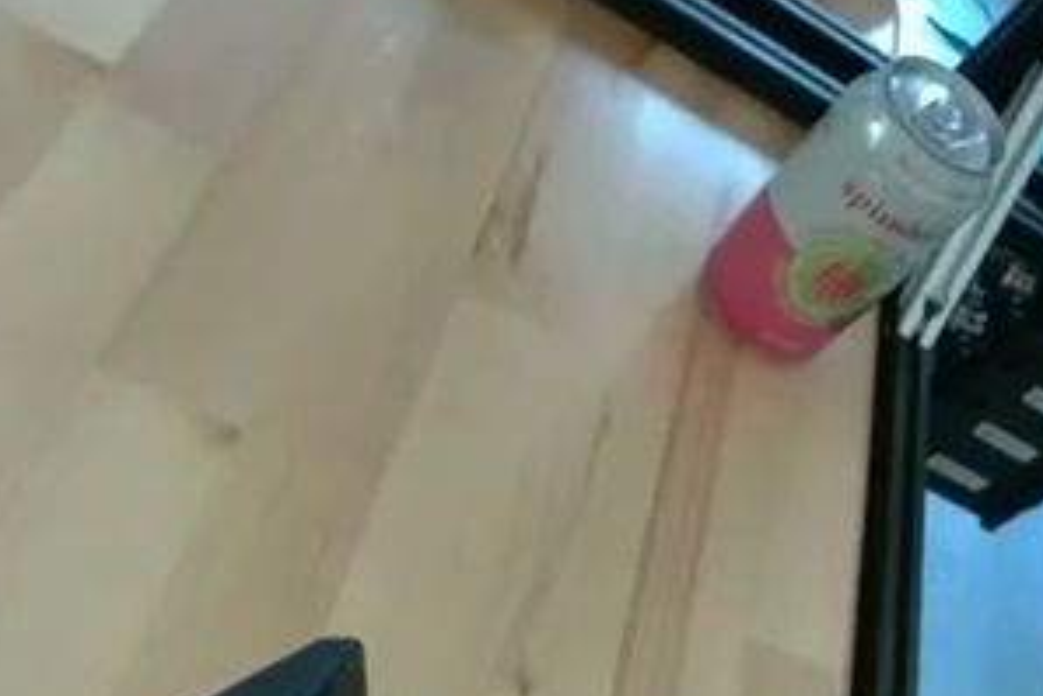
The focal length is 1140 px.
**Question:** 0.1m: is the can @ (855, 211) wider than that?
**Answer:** no

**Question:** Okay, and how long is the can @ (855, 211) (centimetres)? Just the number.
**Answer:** 13.0

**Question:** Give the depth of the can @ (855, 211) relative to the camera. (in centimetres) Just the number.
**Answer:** 41.4

